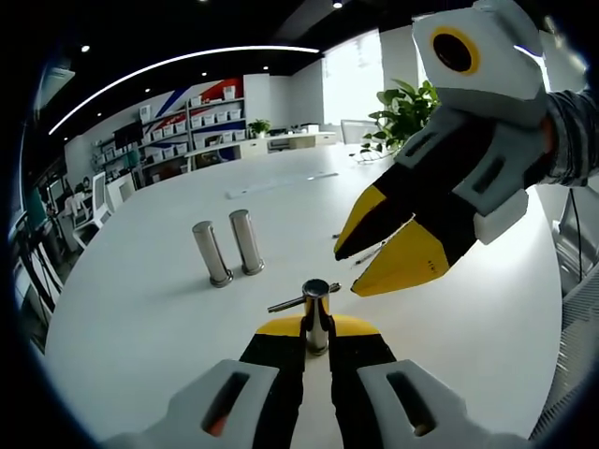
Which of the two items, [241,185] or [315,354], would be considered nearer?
[315,354]

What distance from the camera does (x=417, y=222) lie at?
82 mm

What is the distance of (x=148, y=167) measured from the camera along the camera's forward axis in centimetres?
361.6

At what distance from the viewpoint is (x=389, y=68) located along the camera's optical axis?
2034mm

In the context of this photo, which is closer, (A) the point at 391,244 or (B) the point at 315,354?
(A) the point at 391,244

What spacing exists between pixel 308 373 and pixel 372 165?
25.50 inches

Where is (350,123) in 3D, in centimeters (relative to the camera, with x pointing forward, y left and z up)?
(152.7, -33.0, 91.5)

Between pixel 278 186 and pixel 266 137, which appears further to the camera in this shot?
pixel 266 137

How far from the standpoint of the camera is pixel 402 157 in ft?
0.347

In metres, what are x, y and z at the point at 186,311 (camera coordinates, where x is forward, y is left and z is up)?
(0.148, 0.119, -0.079)

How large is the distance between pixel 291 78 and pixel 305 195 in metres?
5.986

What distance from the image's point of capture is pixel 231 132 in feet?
13.726

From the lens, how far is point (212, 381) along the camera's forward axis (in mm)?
44

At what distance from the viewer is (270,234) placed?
26.6cm

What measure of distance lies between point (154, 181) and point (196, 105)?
2187 millimetres

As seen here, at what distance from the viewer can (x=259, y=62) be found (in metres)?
3.661

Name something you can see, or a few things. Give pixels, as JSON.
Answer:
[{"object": "thin cotter pin", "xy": [285, 303]}]

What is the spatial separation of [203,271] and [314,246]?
0.135m
